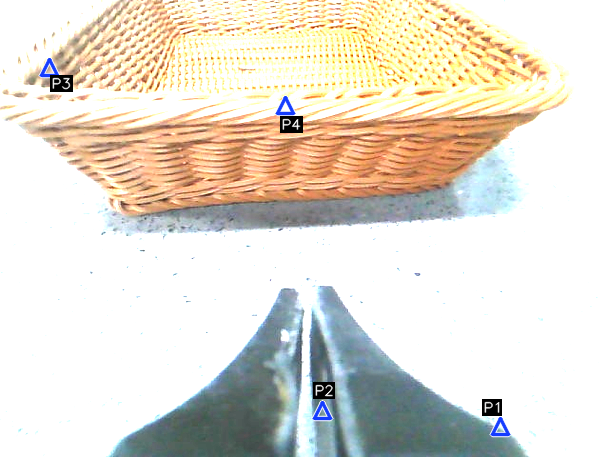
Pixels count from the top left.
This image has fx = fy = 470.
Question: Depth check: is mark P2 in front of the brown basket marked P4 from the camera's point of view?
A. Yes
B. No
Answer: A.

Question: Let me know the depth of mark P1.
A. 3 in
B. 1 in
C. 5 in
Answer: C.

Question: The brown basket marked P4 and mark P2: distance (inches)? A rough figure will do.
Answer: 5 in

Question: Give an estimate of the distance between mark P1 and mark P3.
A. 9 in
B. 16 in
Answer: A.

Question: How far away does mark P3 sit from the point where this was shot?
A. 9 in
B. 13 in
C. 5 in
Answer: A.

